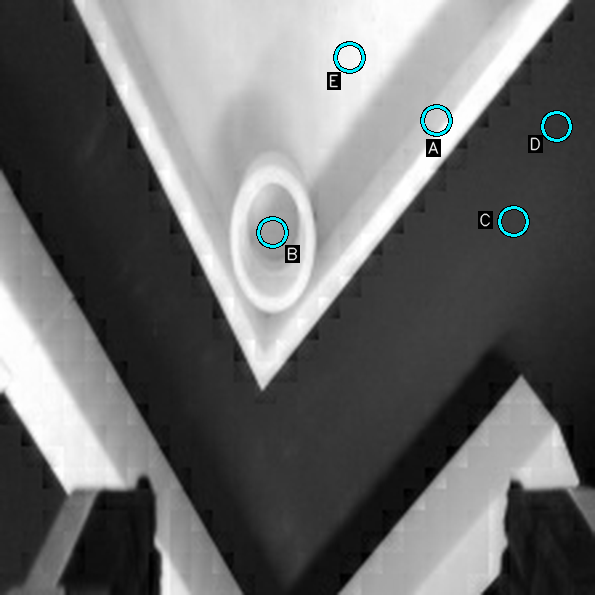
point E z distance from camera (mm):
173
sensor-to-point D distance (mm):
182
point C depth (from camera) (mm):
189
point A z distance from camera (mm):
160
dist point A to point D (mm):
63
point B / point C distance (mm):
108
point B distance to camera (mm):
183
